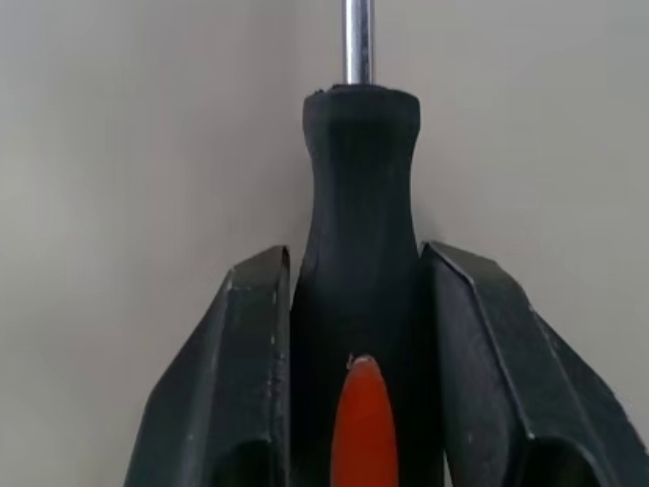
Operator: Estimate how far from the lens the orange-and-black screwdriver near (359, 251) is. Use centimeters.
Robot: Depth: 8.4 centimeters.
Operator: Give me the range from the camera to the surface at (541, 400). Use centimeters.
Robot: Maybe 6.3 centimeters.
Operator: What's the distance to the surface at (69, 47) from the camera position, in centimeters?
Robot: It's about 9.4 centimeters away.
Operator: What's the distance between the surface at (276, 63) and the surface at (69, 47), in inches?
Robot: About 1.3 inches.
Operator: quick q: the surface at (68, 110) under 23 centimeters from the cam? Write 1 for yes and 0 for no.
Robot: 1
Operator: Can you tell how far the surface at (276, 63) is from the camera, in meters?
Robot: Looks like 0.096 meters.
